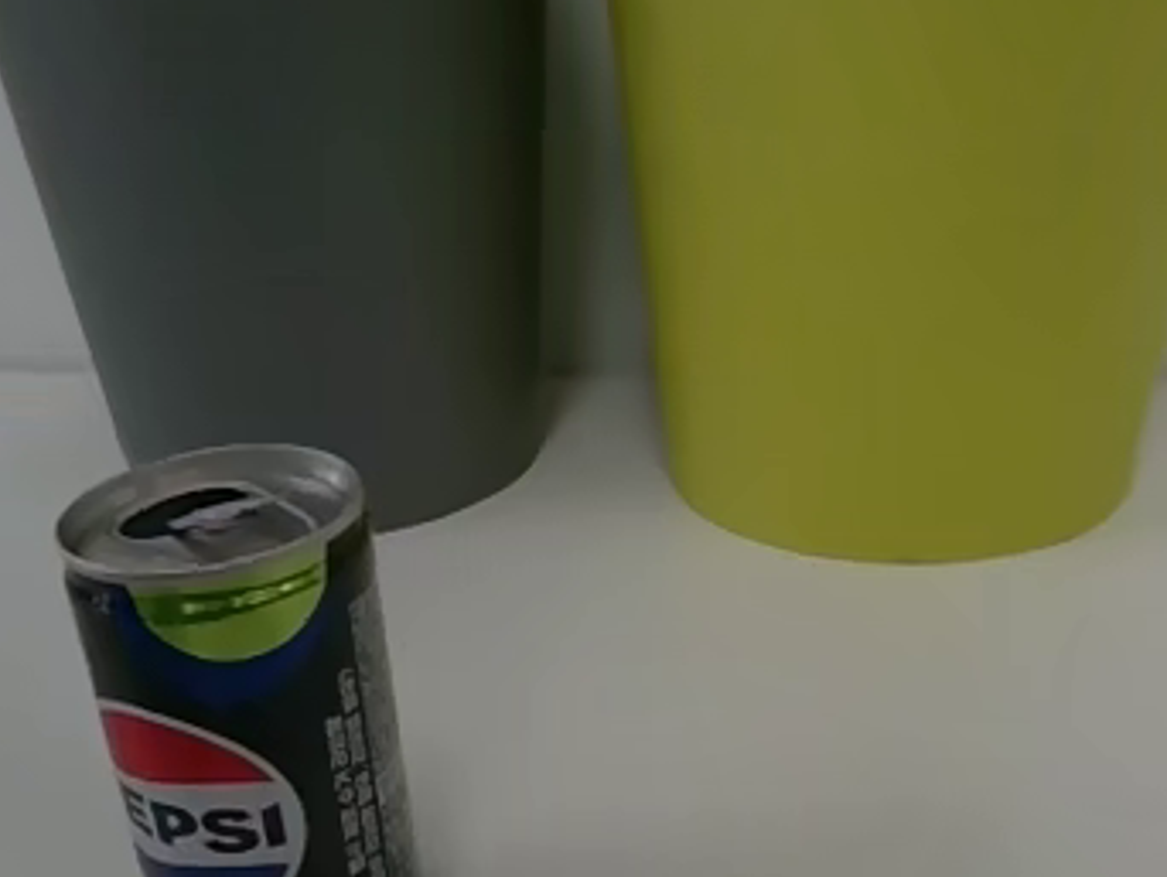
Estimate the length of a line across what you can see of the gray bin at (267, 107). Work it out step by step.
Actual size ≈ 16.5 cm
Edge pixels: (25, 146), (540, 146)
Size in pixels = 540 - 25 = 515 px
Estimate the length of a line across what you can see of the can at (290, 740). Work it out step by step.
Actual size ≈ 4.8 cm
Edge pixels: (119, 775), (393, 720)
Size in pixels = √((393 - 119)² + (775 - 720)²) = 279 px
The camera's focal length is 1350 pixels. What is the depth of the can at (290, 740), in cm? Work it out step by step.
Distance from the camera = focal length × actual size / size in pixels = 1350 × 4.8 / 279 = 23.2 cm
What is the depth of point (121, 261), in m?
0.42
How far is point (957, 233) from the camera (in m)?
0.36
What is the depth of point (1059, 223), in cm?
35.7
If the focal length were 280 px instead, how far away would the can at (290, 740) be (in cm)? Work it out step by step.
Distance from the camera = focal length × actual size / size in pixels = 280 × 4.8 / 279 = 4.8 cm
